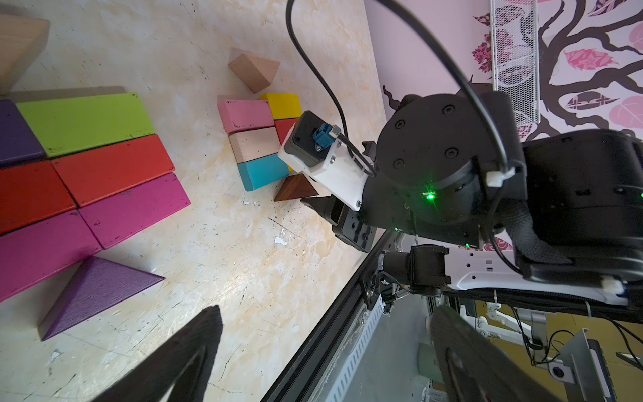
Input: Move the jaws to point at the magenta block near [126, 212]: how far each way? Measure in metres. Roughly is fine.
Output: Left: 0.14 m, up: 0.01 m.
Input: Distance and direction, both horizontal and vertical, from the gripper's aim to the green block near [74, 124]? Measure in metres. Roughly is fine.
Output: Left: 0.16 m, up: 0.06 m.
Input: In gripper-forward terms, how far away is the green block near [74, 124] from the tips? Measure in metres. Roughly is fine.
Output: 0.08 m.
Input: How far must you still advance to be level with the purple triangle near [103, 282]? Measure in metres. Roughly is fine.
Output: 0.03 m.
